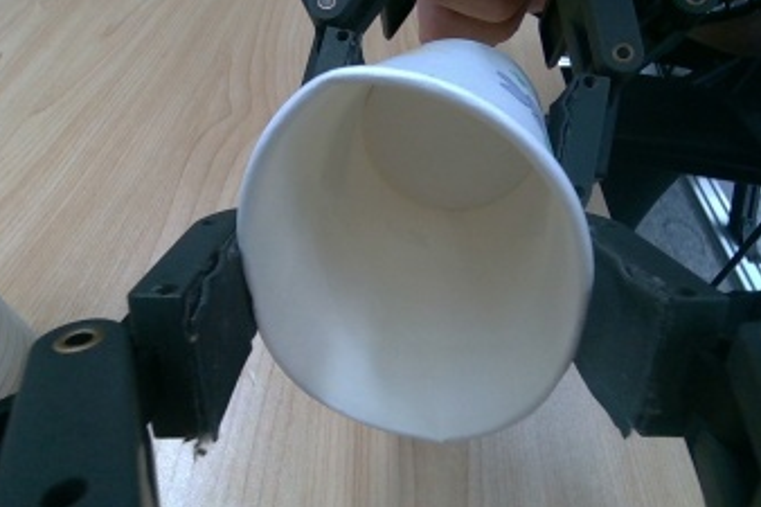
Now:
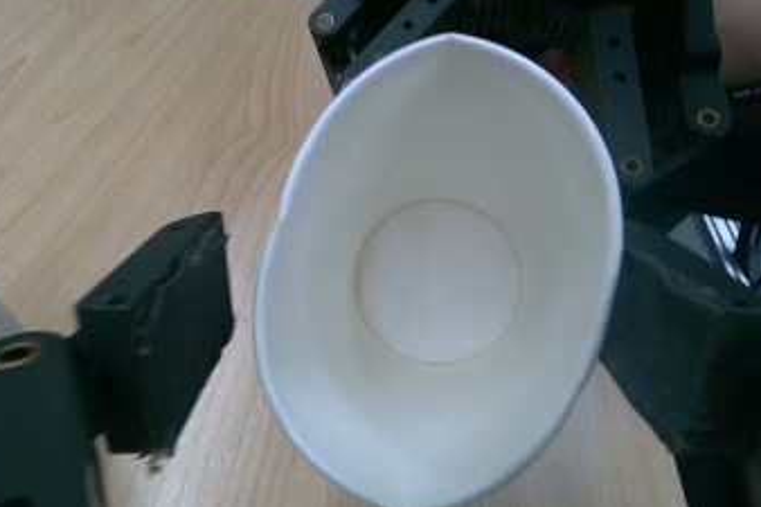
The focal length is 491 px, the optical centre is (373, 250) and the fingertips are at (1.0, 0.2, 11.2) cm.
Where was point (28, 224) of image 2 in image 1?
[11, 212]
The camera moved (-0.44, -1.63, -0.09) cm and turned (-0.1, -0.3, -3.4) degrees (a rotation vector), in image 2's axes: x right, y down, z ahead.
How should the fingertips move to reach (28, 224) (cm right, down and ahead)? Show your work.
In image 1: (11, 212)
Lens distortion: small
With the camera's turn undone = (11, 212) rotated by (0.1, 0.3, 3.4) degrees = (18, 190)
Parallax in y = 190 − 224 = -34 px
Pixels from centre = 190 − 250 = -60 px
Depth = (focal length × move down − pixels from centre × move ahead) ÷ parallax = (491 × (-1.63) − (-60) × (-0.09)) ÷ (-34) = (-800.33 − 5.4) ÷ (-34) = -805.73 ÷ (-34) = 23.7 cm
Right of the camera ≈ -16.9 cm
Down from the camera ≈ -1.3 cm
Offset = (right, down, depth) − fingertips = (-16.9, -1.3, 23.7) − (1.0, 0.2, 11.2) = (-17.9, -1.5, 12.5) cm
Between the fingers? no
